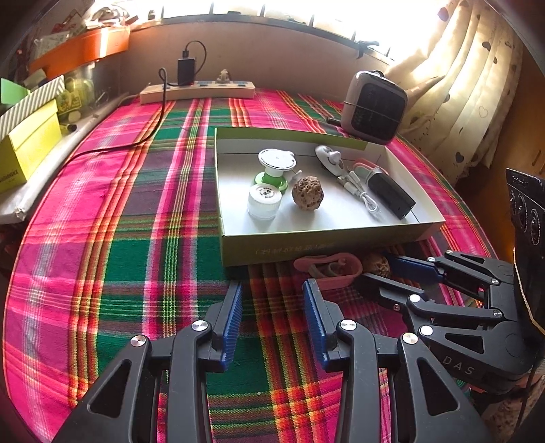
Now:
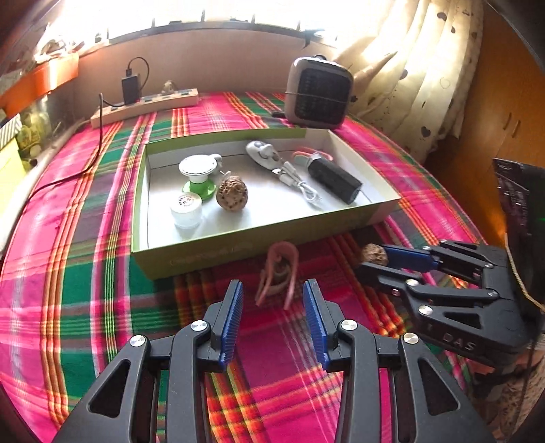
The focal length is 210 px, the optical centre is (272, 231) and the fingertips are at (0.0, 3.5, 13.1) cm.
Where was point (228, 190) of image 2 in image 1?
[308, 189]
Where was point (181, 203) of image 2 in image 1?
[262, 194]
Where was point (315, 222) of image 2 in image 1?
[377, 233]
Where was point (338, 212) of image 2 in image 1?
[395, 227]
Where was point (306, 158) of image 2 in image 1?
[368, 170]
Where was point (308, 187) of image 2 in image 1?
[370, 198]
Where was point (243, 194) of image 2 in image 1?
[321, 196]
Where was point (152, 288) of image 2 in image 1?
[222, 275]
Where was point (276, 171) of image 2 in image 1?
[341, 178]
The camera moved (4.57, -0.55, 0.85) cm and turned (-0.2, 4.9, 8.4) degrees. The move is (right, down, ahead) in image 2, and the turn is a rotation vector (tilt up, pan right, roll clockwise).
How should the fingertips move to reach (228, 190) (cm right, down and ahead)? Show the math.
Match in image 1: (308, 189)
Lens distortion: small
Without the rotation = (308, 189) rotated by (0.2, -4.9, -8.4) degrees = (283, 185)
Parallax in x = 283 − 228 = 55 px
Pixels from centre = 283 − 272 = 11 px
Depth = (focal length × move right − pixels from centre × move ahead) / parallax = (210 × 4.57 − 11 × 0.85) / 55 = (959.7 − 9.35) / 55 = 950.35 / 55 = 17.3 cm
Right of the camera ≈ -3.8 cm
Down from the camera ≈ -3.5 cm
From the fingertips = (right, down, depth) − fingertips = (-3.8, -3.5, 17.3) − (0.0, 3.5, 13.1) = (-3.8, -7.0, 4.2) cm
If I closed now, would that point be between the fingertips? no
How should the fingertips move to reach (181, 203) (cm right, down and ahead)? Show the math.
Match in image 1: (262, 194)
Lens distortion: too large to triangulate
Depth ≈ 15.5 cm
Right of the camera ≈ -7.2 cm
Down from the camera ≈ -2.2 cm
From the fingertips = (right, down, depth) − fingertips = (-7.2, -2.2, 15.5) − (0.0, 3.5, 13.1) = (-7.2, -5.7, 2.4) cm
If I closed now, would that point be between the fingertips? no
